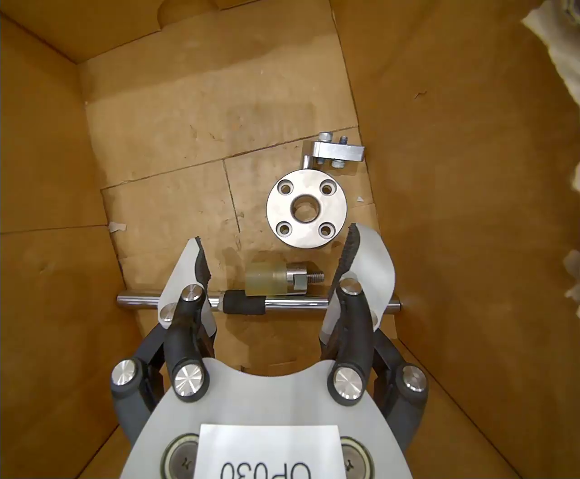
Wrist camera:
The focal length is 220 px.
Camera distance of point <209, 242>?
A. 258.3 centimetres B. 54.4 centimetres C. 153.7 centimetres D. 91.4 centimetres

B

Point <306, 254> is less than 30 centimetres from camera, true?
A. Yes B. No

B

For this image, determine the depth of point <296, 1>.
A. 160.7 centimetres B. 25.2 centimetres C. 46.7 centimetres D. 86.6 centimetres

C

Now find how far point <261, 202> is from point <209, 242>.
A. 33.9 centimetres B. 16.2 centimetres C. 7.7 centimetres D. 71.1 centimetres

B

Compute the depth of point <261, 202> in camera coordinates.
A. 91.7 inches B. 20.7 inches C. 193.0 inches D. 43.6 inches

B

